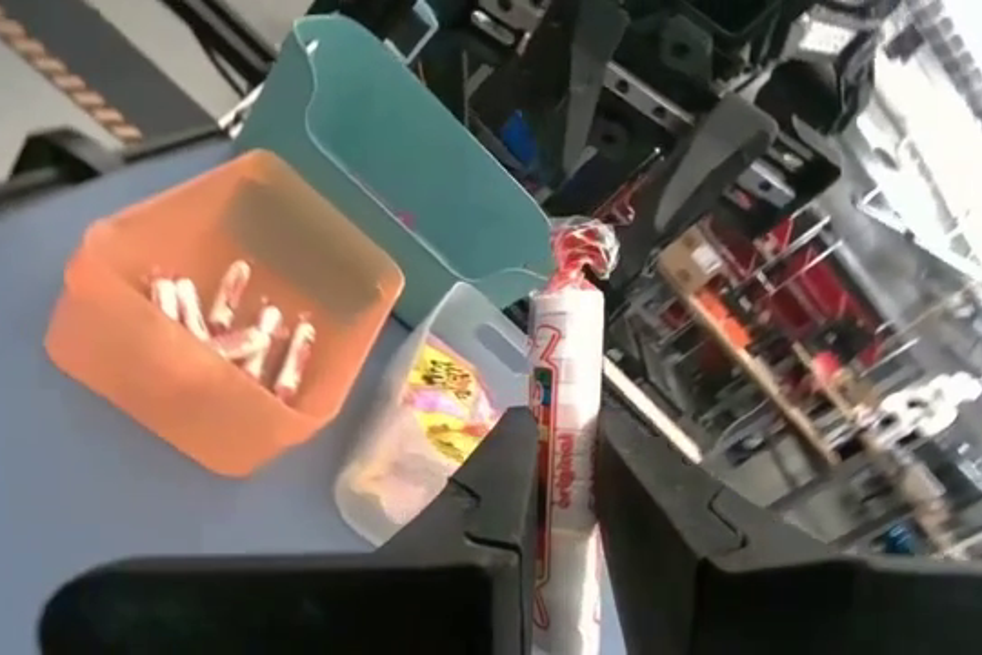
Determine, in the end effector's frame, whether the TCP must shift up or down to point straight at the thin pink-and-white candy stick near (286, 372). down
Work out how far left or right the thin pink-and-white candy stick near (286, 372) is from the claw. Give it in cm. left 14.3
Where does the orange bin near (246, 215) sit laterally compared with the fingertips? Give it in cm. left 18.6
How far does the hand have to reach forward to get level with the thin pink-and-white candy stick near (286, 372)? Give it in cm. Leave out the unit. 21.9
